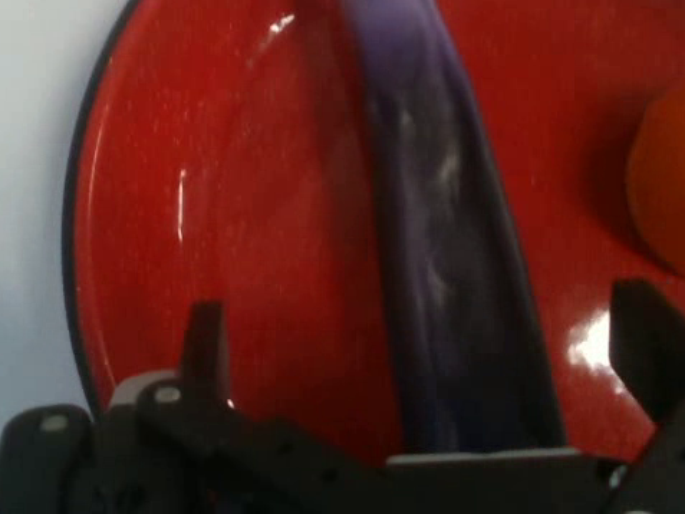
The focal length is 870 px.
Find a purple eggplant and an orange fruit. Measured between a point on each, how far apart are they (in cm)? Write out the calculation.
Purple eggplant: at (468, 352), depth ≈ 21.3 cm
Orange fruit: at (669, 168), depth ≈ 22.5 cm
Offset across the image ≈ 7.1 cm
Depth offset = 22.5 − 21.3 = 1.2 cm
Straight-line distance = √(offset across the image² + depth offset²) = √(7.1² + 1.2²) = 7.2 cm
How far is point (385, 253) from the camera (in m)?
0.225
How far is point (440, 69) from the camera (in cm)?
22.7
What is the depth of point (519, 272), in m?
0.216
